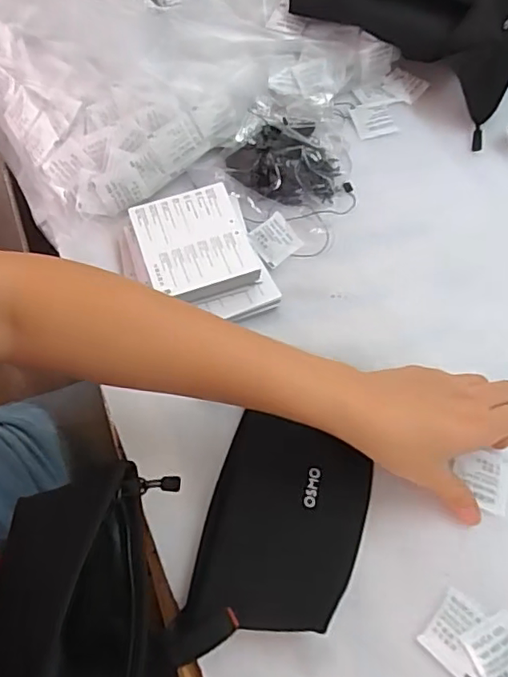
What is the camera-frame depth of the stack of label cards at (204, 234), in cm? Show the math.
Edge pixels: (137, 276), (251, 243)
Physical span across the line of sight ~ 10.4 cm
Span in the image = sqrt((251 - 137)**2 + (276 - 243)**2) = 119 px
Focal length ~ 570 px
Depth = focal length * physical span / span in the image = 570 * 10.4 / 119 = 49.8 cm
